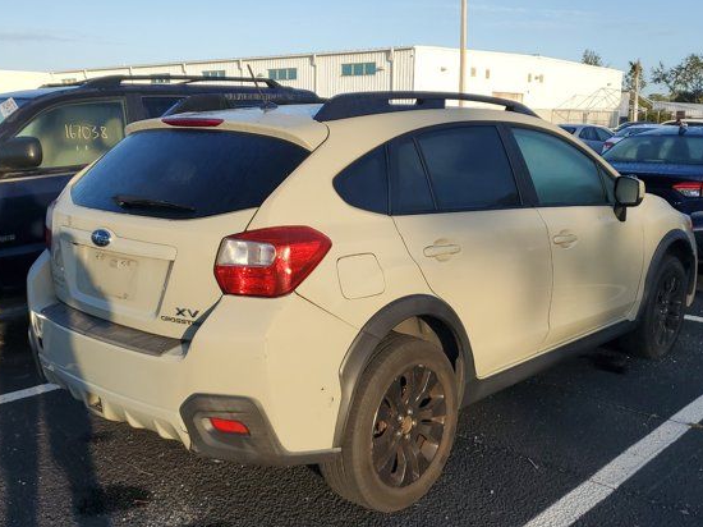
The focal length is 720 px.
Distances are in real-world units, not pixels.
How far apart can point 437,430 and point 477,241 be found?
2.89 feet

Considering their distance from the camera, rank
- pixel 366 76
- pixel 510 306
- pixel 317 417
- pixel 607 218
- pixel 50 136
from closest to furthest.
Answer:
pixel 317 417 < pixel 510 306 < pixel 607 218 < pixel 50 136 < pixel 366 76

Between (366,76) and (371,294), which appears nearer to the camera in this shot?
(371,294)

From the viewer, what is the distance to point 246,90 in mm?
6678

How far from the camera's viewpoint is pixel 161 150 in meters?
3.31

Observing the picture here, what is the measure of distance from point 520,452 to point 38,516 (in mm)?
2280

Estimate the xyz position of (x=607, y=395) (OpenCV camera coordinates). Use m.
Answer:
(1.58, 0.81, 4.44)

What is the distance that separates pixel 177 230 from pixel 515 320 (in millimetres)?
1745

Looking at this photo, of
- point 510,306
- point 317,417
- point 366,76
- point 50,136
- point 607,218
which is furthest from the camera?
point 366,76

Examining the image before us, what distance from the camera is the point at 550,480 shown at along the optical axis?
11.2ft

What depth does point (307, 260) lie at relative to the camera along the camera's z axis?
2664 millimetres

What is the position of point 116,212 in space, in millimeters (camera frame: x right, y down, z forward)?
(-1019, -220, 3128)

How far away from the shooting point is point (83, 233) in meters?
3.20

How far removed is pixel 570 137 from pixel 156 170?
249cm

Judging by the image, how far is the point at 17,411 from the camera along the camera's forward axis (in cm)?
415

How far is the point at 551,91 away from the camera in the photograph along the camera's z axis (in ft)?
175

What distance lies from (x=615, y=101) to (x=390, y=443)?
64865 millimetres

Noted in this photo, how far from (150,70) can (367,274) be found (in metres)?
50.4

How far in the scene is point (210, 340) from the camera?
8.53 feet

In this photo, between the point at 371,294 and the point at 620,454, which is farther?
the point at 620,454

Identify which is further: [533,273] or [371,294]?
[533,273]

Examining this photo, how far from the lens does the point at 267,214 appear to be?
2704 mm

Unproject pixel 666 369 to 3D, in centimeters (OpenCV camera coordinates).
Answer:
(215, 72, 490)
